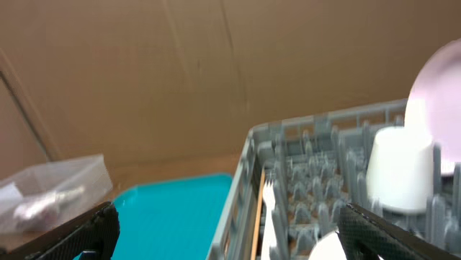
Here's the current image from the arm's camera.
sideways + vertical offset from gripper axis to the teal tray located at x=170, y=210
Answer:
0.125 m left, 0.290 m down
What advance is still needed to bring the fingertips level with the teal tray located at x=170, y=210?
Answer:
0.304 m
